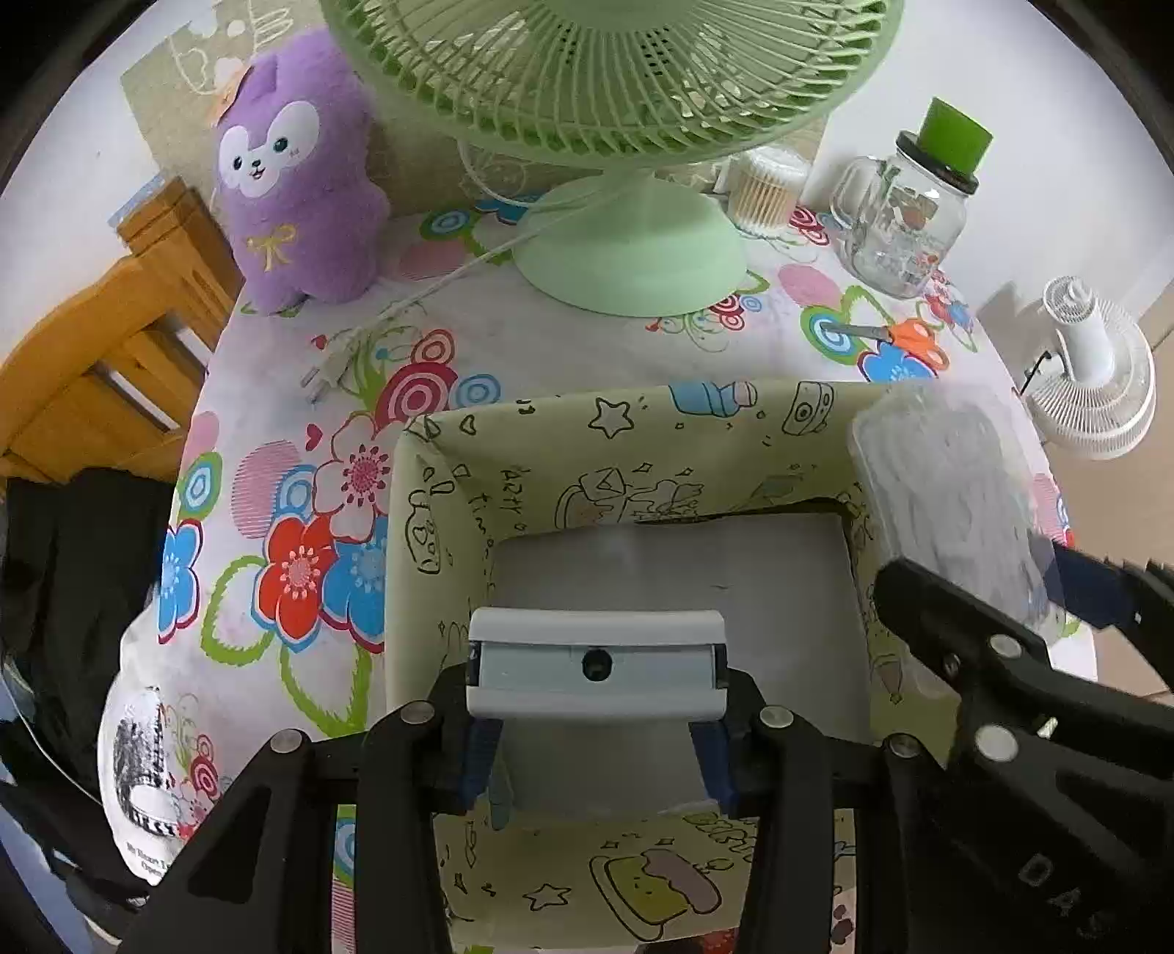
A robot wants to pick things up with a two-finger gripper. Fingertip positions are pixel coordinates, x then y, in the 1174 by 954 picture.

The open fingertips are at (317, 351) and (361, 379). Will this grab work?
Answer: Yes

